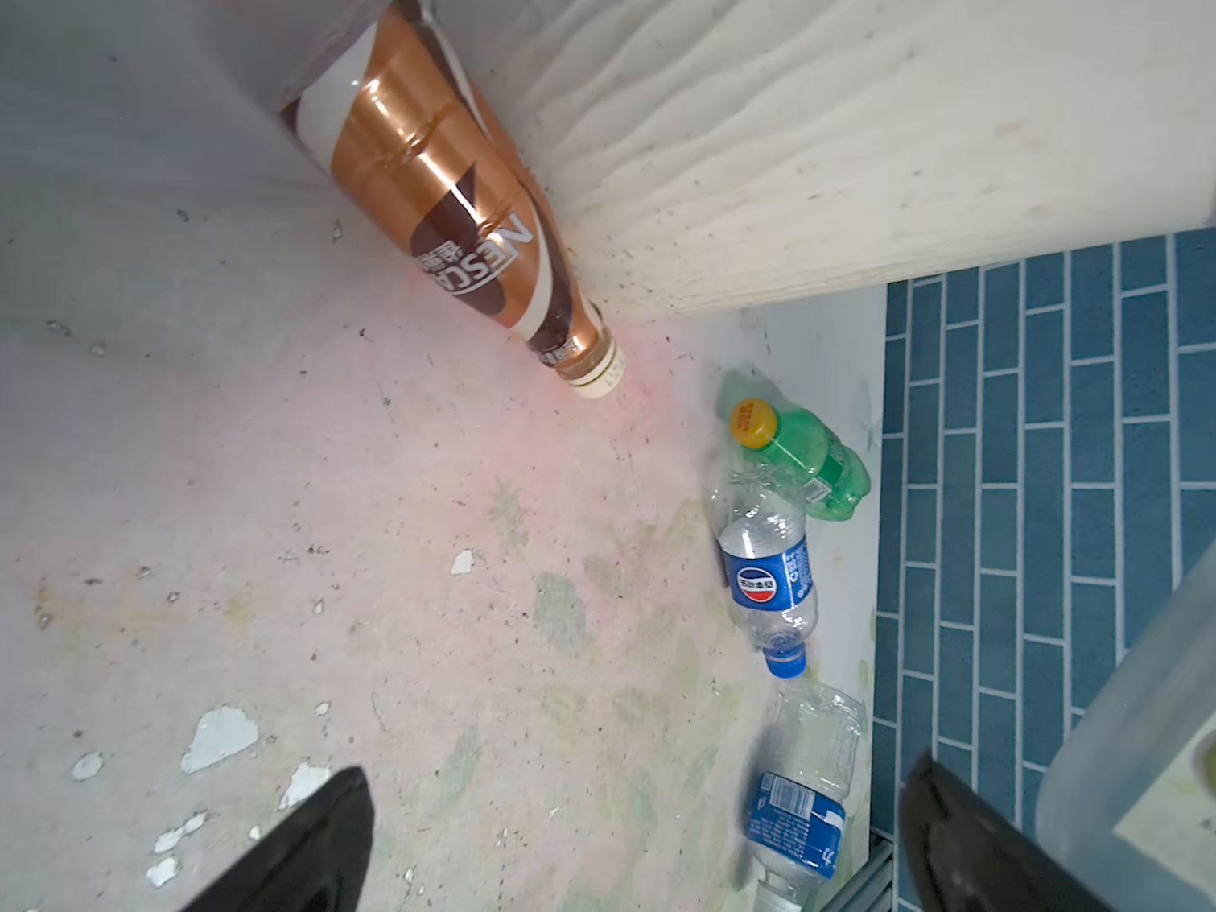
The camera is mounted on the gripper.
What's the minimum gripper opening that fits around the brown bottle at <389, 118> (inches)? roughly 2.1 inches
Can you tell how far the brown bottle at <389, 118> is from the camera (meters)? roughly 0.170 meters
